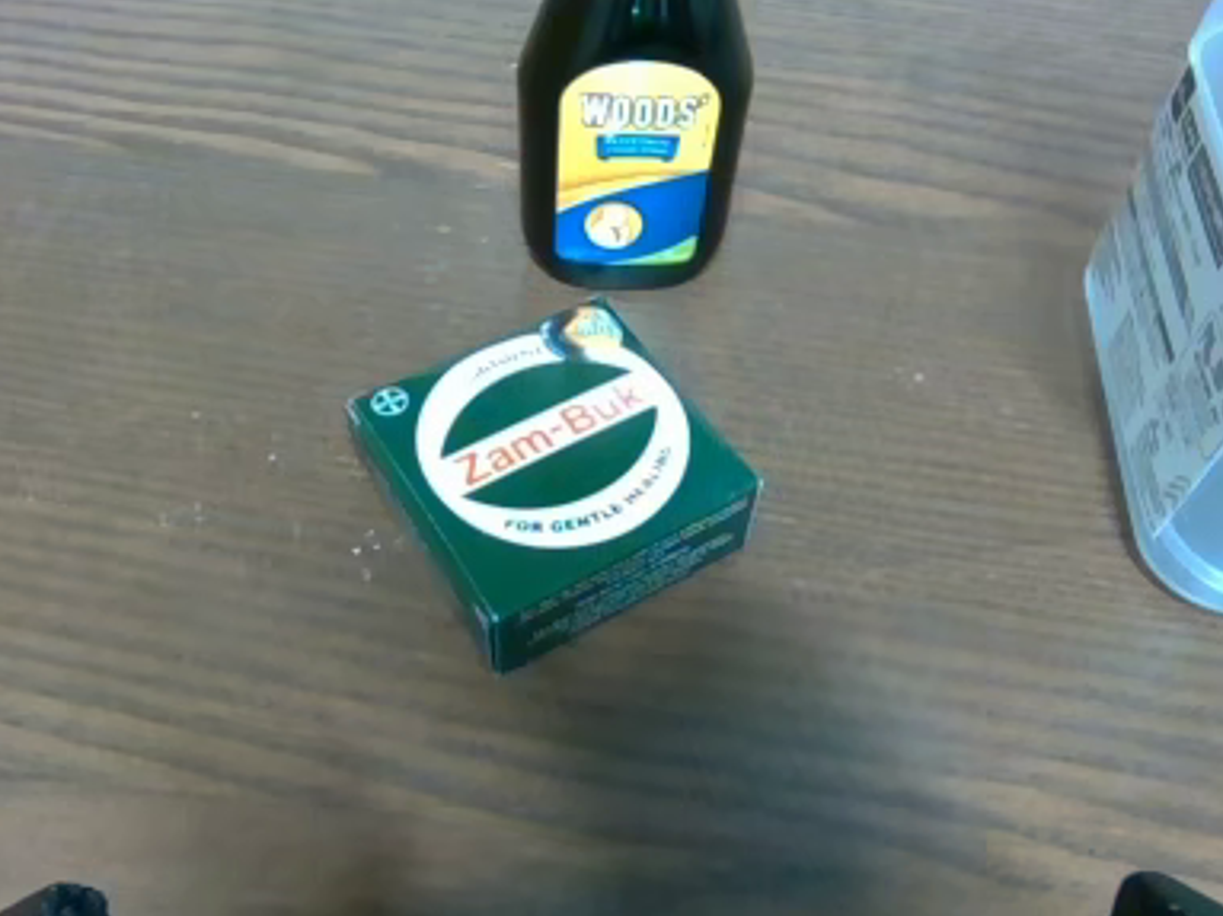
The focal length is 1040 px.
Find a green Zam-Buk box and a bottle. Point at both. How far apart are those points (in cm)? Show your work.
Green Zam-Buk box: at (573, 489), depth ~ 20.9 cm
Bottle: at (630, 75), depth ~ 22.1 cm
Offset in the image plane ~ 9.1 cm
Depth offset = 22.1 - 20.9 = 1.2 cm
Total distance = sqrt(offset in the image plane**2 + depth offset**2) = sqrt(9.1**2 + 1.2**2) = 9.2 cm
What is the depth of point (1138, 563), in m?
0.23
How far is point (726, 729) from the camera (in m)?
0.21
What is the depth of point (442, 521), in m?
0.20
